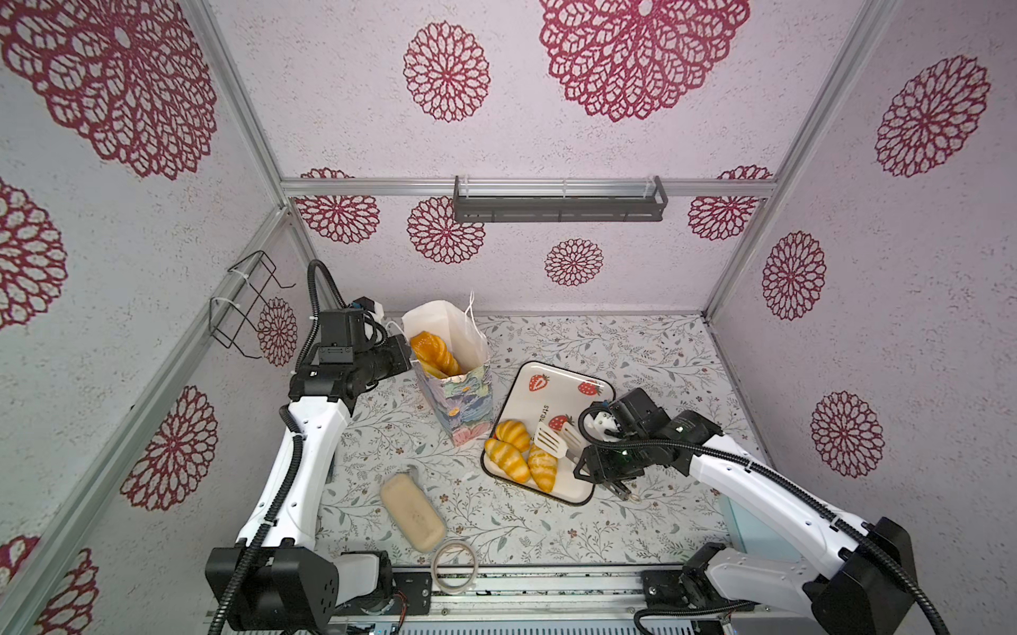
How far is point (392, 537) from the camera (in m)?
0.828
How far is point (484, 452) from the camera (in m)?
0.928
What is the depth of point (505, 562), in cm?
79.8
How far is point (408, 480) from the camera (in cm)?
86.5
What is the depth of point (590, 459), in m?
0.705
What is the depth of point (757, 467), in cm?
49.3
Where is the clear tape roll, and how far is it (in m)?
(469, 584), 0.757 m
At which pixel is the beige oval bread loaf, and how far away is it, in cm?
(407, 506), 83.3 cm
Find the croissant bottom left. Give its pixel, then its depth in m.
(508, 459), 0.888 m
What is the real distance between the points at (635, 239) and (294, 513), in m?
1.012
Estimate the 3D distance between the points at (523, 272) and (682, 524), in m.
0.766
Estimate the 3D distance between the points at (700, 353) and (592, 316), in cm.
33.1
